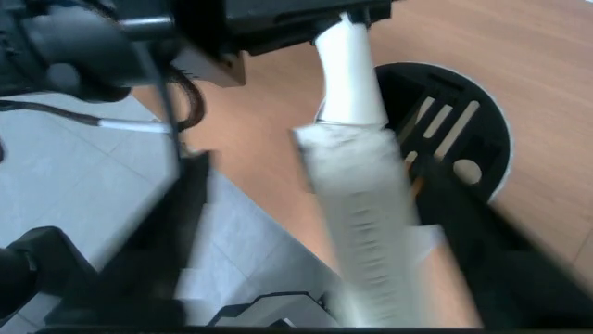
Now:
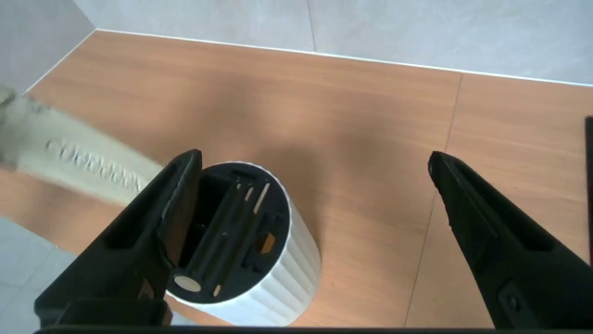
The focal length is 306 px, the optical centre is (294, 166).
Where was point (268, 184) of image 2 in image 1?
[475, 102]
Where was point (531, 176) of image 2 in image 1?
out of view
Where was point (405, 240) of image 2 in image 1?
[564, 222]
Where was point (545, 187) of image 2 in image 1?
out of view
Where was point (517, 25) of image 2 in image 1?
out of view
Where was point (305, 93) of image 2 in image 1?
[461, 19]
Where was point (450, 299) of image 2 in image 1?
out of view
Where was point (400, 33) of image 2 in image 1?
out of view
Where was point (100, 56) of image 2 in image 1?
out of view
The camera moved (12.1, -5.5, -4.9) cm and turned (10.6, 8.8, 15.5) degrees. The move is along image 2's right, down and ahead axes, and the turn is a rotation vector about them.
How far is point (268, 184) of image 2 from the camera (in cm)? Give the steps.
In image 1: (475, 102)
Lens distortion: small
With the camera's turn undone = (475, 102) rotated by (-10.6, -8.8, -15.5) degrees = (399, 126)
Disparity in x = 399 - 268 = 131 px
Pixels from centre = 399 - 294 = 105 px
Depth = (focal length * move right - pixels from centre * move ahead) / disparity = (306 * 12.1 - 105 * (-4.9)) / 131 = (3702.6 - (-514.5)) / 131 = 4217.1 / 131 = 32.2 cm
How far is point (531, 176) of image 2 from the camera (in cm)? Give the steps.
In image 1: out of view, so can't triangulate
Estimated depth: about 47.2 cm
